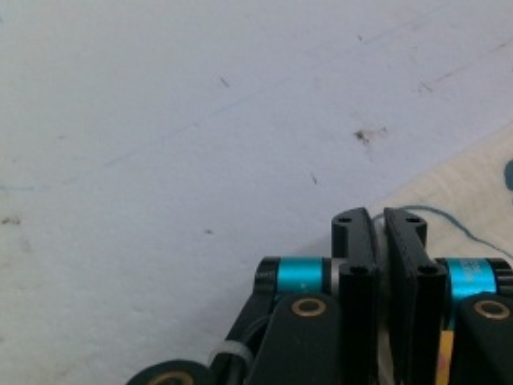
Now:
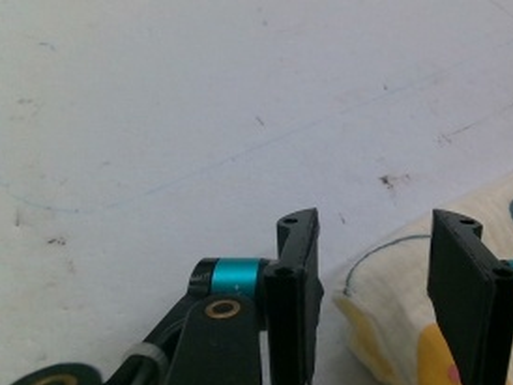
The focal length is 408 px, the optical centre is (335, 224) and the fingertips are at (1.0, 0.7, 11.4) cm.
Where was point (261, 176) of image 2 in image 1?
[226, 140]
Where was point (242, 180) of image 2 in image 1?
[206, 145]
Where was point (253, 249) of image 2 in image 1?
[220, 216]
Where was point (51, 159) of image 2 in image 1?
[2, 137]
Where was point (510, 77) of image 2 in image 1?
[499, 19]
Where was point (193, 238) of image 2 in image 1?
[155, 208]
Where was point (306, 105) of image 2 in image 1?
[273, 62]
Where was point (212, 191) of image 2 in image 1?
[175, 159]
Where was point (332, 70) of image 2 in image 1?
[301, 22]
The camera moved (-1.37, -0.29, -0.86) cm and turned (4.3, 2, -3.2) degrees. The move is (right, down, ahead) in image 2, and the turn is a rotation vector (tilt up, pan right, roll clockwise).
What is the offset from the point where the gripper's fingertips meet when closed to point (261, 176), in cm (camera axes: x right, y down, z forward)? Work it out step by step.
In image 1: (226, 140)
Lens distortion: small
Corrected for the turn = (226, 140) rotated by (-4.3, -2, 3.2) degrees = (216, 165)
Parallax in x = 216 − 261 = -45 px
Pixels from centre = 216 − 335 = -119 px
Depth = (focal length × move right − pixels from centre × move ahead) / parallax = (408 × (-1.37) − (-119) × (-0.86)) / (-45) = (-558.96 − 102.34) / (-45) = -661.3 / (-45) = 14.7 cm
Right of the camera = (x − centre x) × depth / focal length = (261 − 335) × 14.7 / 408 = -2.7 cm
Down from the camera = (y − centre y) × depth / focal length = (176 − 224) × 14.7 / 408 = -1.7 cm
From the fingertips = (right, down, depth) − fingertips = (-2.7, -1.7, 14.7) − (1.0, 0.7, 11.4) = (-3.7, -2.4, 3.3) cm
If I closed now, would that point be between the fingertips? no
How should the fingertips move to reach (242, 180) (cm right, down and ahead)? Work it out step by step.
In image 1: (206, 145)
Lens distortion: small
Corrected for the turn = (206, 145) rotated by (-4.3, -2, 3.2) degrees = (196, 168)
Parallax in x = 196 − 242 = -46 px
Pixels from centre = 196 − 335 = -139 px
Depth = (focal length × move right − pixels from centre × move ahead) / parallax = (408 × (-1.37) − (-139) × (-0.86)) / (-46) = (-558.96 − 119.54) / (-46) = -678.5 / (-46) = 14.8 cm
Right of the camera = (x − centre x) × depth / focal length = (242 − 335) × 14.8 / 408 = -3.4 cm
Down from the camera = (y − centre y) × depth / focal length = (180 − 224) × 14.8 / 408 = -1.6 cm
From the fingertips = (right, down, depth) − fingertips = (-3.4, -1.6, 14.8) − (1.0, 0.7, 11.4) = (-4.4, -2.3, 3.4) cm
If I closed now, would that point be between the fingertips? no
